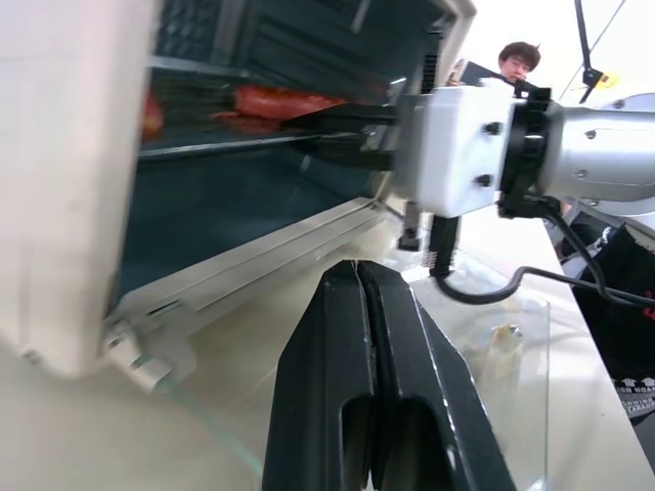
How far back from the lens is pixel (566,404)? Give it in m. Digits only.
Answer:
0.279
Of pixel (33,285) and pixel (258,378), is the latter farther from the camera? True or false?
Answer:
true
Estimate, in the real 3D scene, the distance from pixel (437,183) to pixel (365,293). Give it in m. Digits only.
Answer:
0.105
Check which of pixel (504,212) and pixel (69,147) is farther from the camera.
Answer:
pixel (504,212)
Taking depth into account, what's the distance between pixel (69,147) and pixel (33,285)? Give it in m. Digits only.
Answer:
0.049
need distance pixel (566,404) to pixel (258,378)
Give it in m. Digits only.
Answer:
0.224
pixel (365,293) further than 0.042 meters from cam
True or false?
Answer:
true
the depth at pixel (437,183)? Give it in m. Digits only.
Answer:
0.170
